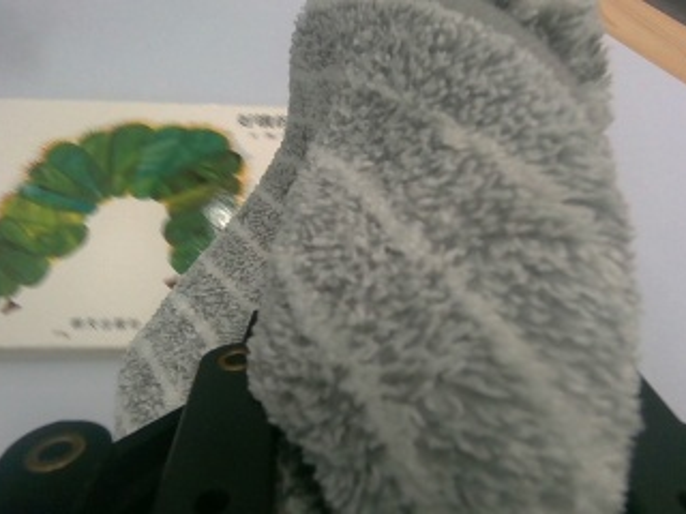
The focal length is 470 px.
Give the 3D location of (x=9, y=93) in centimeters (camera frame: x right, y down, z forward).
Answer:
(-18.5, -9.1, 25.6)

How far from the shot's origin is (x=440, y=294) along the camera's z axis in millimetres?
65

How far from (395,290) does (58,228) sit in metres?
0.183

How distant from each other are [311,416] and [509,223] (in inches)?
1.57

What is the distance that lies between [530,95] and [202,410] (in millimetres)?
71

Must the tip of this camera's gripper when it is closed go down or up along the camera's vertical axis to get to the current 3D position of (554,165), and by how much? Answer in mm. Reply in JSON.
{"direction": "up", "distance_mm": 22}

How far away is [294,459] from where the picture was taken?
2.69 inches

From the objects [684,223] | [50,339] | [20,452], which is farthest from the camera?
[684,223]

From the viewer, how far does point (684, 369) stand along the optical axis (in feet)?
0.648

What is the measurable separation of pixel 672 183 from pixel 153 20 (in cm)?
31.9

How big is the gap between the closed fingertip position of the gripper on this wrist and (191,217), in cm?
12.3

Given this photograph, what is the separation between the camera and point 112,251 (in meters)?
0.194

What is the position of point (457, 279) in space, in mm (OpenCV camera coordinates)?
(16, 3, 65)

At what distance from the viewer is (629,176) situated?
0.249 meters

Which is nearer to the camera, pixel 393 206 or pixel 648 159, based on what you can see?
pixel 393 206

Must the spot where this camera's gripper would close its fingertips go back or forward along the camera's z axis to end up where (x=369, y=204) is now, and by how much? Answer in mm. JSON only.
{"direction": "back", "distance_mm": 35}

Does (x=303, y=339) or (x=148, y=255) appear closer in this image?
(x=303, y=339)

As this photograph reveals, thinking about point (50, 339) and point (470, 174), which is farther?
point (50, 339)

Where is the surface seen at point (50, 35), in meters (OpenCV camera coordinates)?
(-0.178, -0.135, 0.281)

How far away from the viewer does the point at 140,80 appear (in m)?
0.265

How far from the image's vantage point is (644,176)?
0.817 feet

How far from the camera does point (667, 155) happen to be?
0.845ft

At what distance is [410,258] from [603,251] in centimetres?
2.6

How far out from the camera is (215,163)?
0.220 metres

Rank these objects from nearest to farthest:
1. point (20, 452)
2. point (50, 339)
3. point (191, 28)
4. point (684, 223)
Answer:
point (20, 452)
point (50, 339)
point (684, 223)
point (191, 28)

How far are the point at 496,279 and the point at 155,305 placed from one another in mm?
156

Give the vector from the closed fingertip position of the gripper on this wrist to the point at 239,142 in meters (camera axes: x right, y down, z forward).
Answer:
(-0.060, -0.065, 0.116)
